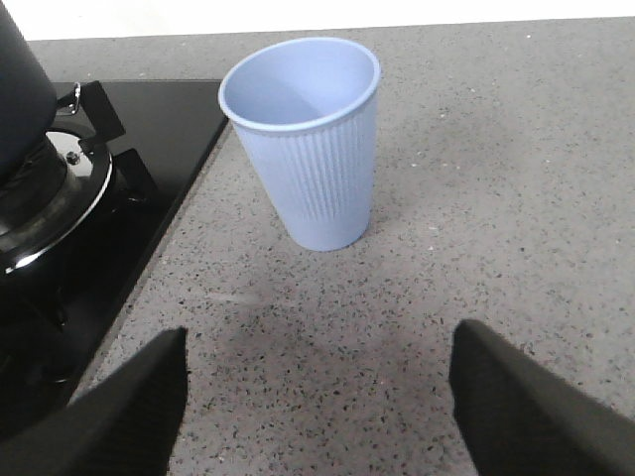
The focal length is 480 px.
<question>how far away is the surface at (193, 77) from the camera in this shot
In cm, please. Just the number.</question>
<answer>48.5</answer>
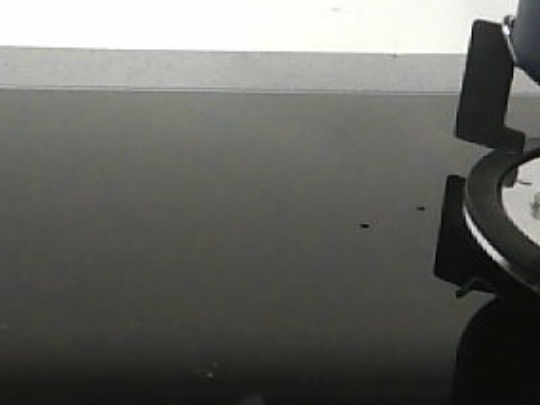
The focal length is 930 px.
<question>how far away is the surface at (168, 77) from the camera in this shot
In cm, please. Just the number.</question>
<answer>50.6</answer>
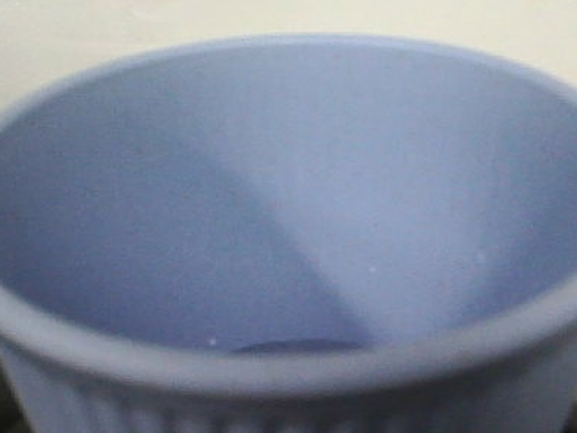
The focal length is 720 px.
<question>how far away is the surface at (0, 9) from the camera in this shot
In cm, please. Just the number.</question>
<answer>39.4</answer>
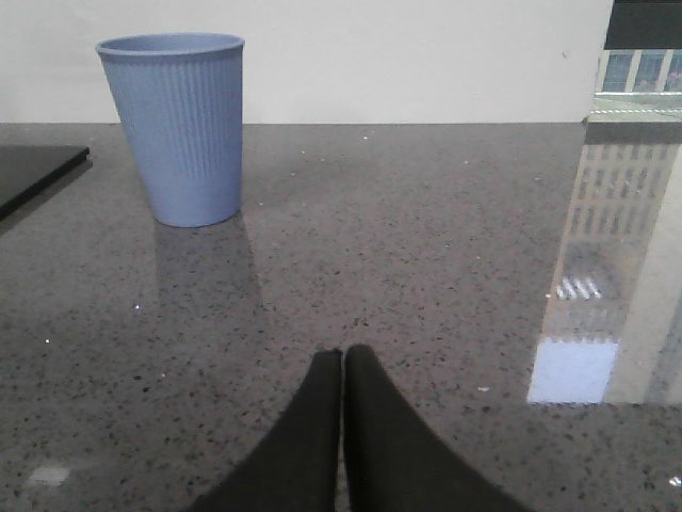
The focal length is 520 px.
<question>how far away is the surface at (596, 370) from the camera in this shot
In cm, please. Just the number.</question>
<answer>21.5</answer>
